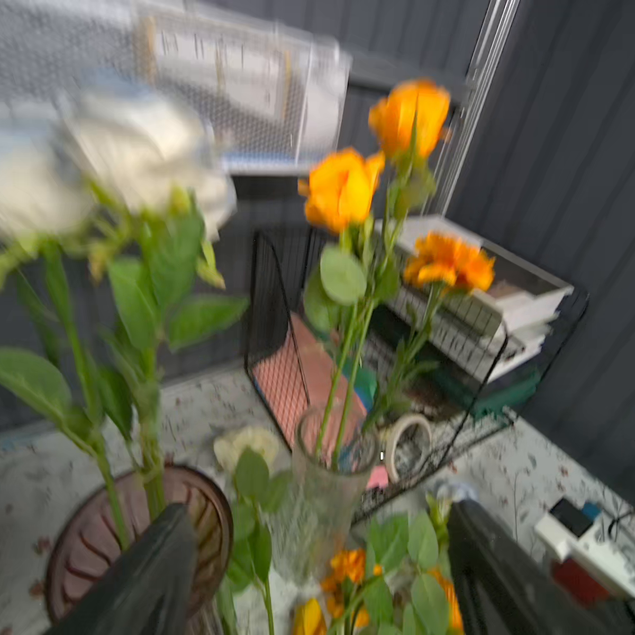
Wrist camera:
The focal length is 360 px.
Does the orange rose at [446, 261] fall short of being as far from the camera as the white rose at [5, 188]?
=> no
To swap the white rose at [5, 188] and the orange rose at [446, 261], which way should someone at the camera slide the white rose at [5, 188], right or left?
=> right
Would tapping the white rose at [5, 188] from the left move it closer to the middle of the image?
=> yes
